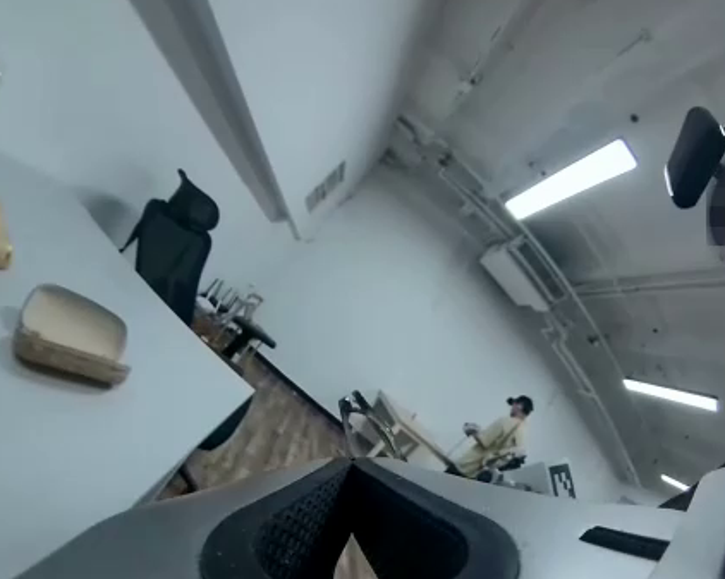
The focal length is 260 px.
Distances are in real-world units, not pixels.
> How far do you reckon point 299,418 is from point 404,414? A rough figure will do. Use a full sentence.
The distance separating point 299,418 and point 404,414 is roughly 4 feet.
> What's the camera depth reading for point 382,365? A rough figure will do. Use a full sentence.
In this image, the depth of point 382,365 is roughly 10 feet.
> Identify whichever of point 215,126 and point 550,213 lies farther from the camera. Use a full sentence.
Depth comparison of point 215,126 and point 550,213: the farther is point 550,213.
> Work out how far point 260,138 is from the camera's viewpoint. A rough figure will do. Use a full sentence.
From the lens, point 260,138 is about 4 feet away.
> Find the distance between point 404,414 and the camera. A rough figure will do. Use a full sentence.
The range from the camera to point 404,414 is 9 feet.
